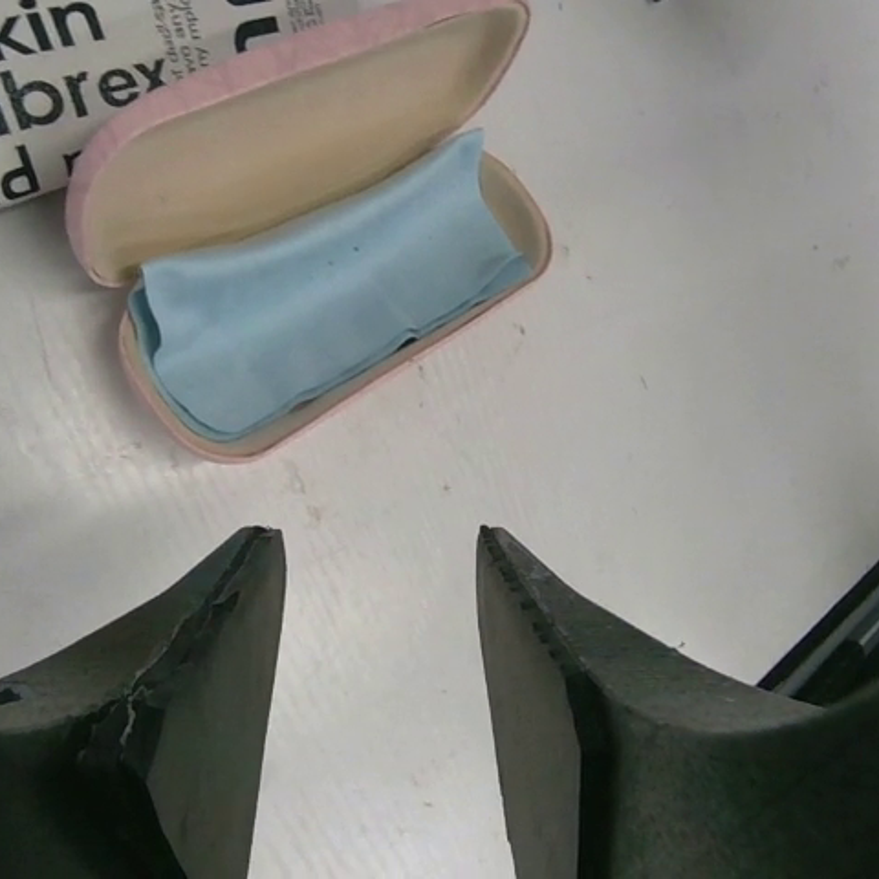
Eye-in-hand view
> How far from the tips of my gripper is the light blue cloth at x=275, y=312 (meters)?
Approx. 0.125 metres
